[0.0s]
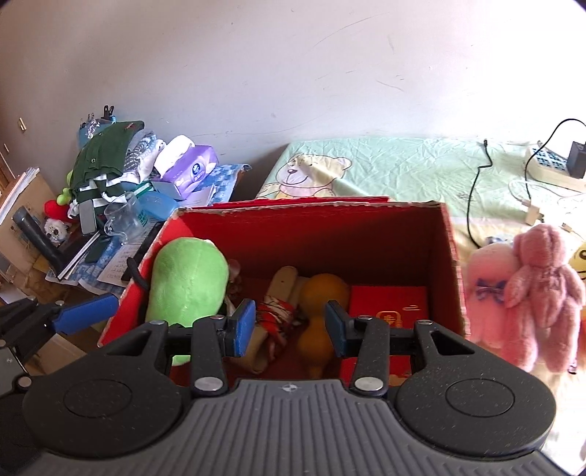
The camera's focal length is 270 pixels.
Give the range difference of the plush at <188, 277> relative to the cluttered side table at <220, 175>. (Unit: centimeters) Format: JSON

{"answer_cm": -39.9}

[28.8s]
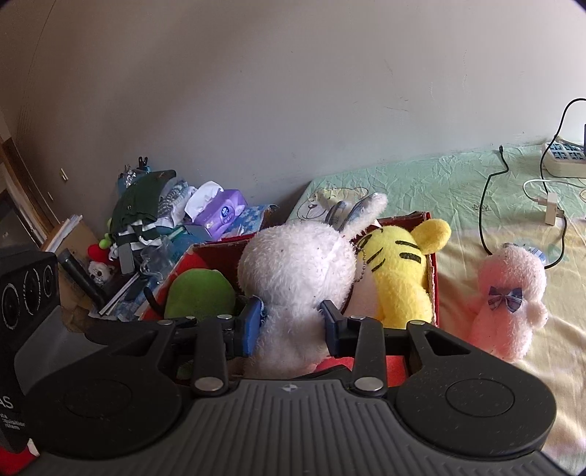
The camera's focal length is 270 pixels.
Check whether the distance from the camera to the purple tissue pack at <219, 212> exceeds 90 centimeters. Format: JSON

{"answer": false}

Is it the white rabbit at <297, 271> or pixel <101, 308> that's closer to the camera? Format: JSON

{"answer": "white rabbit at <297, 271>"}

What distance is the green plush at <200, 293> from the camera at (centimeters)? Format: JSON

{"answer_cm": 27.1}

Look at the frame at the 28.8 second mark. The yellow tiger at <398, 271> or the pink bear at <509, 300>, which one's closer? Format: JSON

{"answer": "yellow tiger"}

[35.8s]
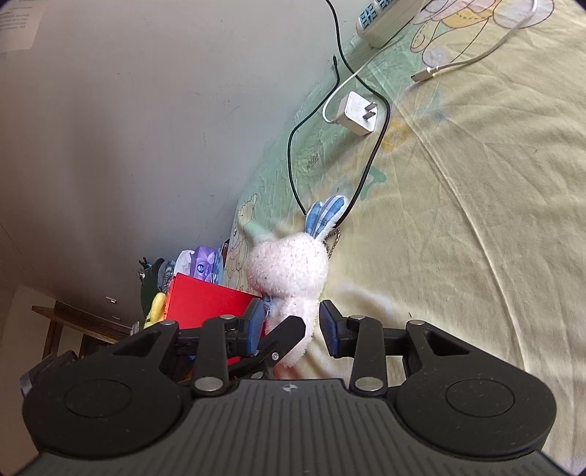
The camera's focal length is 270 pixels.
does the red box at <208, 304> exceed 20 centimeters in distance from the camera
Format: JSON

{"answer": true}

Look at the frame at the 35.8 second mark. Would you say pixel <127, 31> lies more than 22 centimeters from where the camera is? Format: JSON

{"answer": true}

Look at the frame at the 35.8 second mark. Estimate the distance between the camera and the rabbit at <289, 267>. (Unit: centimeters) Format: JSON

{"answer_cm": 22.5}

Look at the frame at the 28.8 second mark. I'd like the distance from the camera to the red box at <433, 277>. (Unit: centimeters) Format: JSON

{"answer_cm": 16.4}

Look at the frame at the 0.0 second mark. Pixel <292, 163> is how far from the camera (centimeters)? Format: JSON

{"answer_cm": 57.5}

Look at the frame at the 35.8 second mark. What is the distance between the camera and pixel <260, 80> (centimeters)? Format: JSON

{"answer_cm": 48.5}

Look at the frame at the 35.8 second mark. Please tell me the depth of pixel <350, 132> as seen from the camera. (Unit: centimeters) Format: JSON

{"answer_cm": 30.5}

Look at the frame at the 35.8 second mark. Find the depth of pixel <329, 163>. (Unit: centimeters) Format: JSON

{"answer_cm": 33.0}

